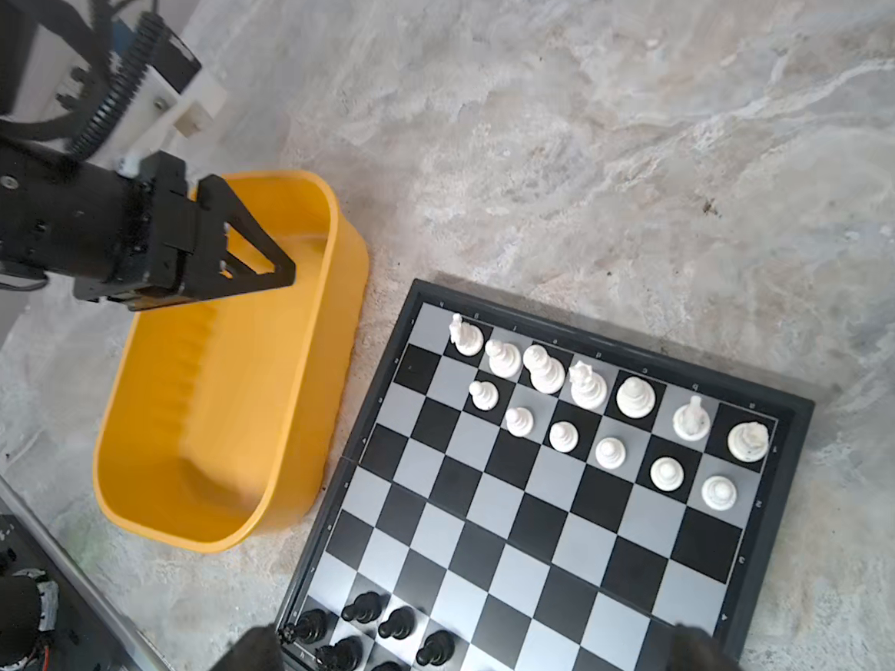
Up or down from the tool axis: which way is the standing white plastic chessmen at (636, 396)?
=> down
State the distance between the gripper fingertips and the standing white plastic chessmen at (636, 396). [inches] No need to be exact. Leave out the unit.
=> 8
